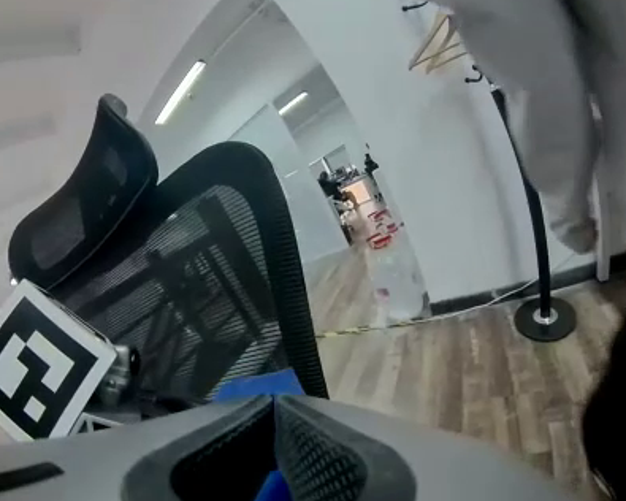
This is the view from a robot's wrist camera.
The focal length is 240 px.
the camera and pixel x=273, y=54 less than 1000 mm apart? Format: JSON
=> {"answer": false}
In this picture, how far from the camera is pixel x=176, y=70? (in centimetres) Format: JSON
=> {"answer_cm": 133.0}
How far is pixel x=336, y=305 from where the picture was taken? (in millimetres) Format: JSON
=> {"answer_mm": 2028}
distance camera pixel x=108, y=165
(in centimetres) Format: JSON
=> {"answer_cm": 21.7}
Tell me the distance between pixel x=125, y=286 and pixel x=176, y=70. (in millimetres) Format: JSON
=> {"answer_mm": 1832}
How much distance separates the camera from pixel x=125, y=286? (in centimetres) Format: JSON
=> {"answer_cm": 25.5}
